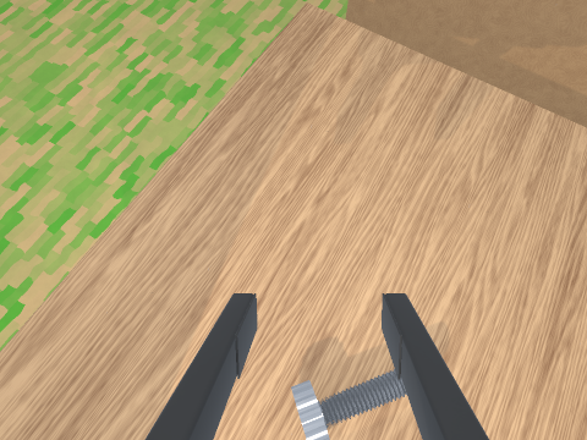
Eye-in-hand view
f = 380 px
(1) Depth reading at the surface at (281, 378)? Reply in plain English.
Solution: The distance between the lens and the surface at (281, 378) is 11.7 inches.
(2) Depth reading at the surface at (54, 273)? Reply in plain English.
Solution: The distance between the lens and the surface at (54, 273) is 43.5 inches.
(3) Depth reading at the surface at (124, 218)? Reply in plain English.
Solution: The distance between the lens and the surface at (124, 218) is 13.9 inches.
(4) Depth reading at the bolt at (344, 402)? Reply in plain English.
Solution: The distance between the lens and the bolt at (344, 402) is 10.3 inches.
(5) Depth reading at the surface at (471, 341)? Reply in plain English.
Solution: The distance between the lens and the surface at (471, 341) is 12.1 inches.
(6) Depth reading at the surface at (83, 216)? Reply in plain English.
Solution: The distance between the lens and the surface at (83, 216) is 46.1 inches.
